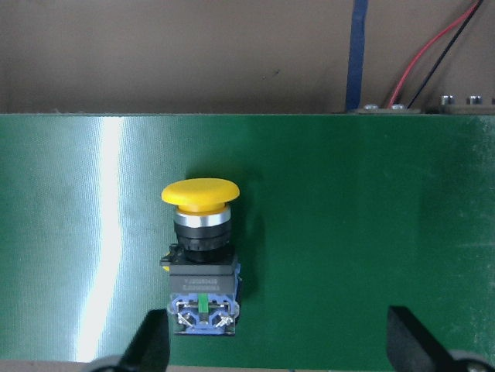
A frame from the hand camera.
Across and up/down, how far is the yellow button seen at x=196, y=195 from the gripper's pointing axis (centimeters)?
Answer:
left by 3.6cm / up by 5.2cm
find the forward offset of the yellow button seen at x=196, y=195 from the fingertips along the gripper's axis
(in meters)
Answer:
0.013m
